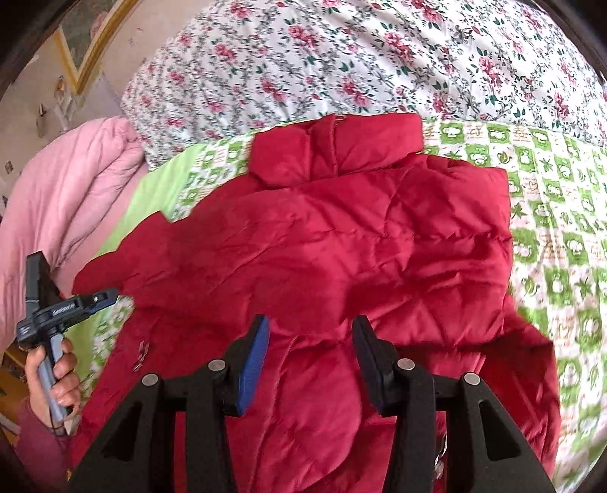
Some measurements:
The distance between the camera and the point at (213,274) comes out to 212mm.
Measured from the camera, the point at (188,272) is 226mm away.
By my estimate, the point at (139,125) is 451mm from the camera.
